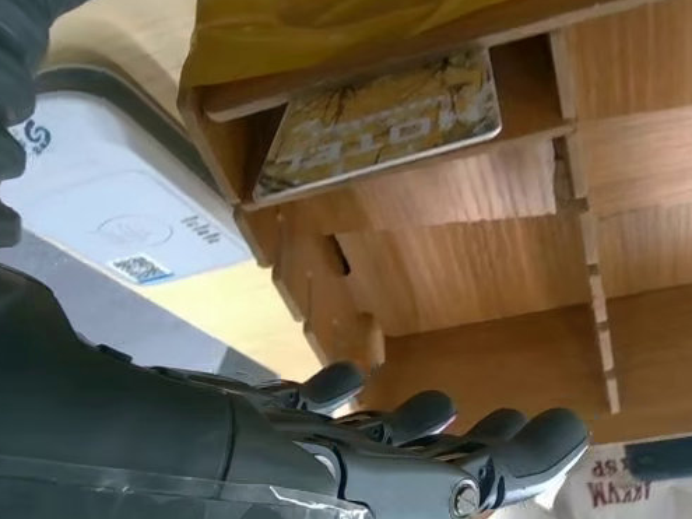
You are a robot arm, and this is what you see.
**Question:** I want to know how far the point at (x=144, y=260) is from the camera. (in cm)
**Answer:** 32 centimetres

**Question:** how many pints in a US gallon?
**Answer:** There are 8 pints in a US gallon.

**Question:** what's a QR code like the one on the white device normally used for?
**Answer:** It's scanned with a phone or camera to open a link or read stored info.

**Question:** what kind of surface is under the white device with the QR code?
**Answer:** light wood-look tabletop

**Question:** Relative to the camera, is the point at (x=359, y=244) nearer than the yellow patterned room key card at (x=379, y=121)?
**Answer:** no

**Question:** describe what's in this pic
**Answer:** A dark robotic hand is in front of a wooden organizer with compartments, one holding a patterned card, next to a white device with a QR code.

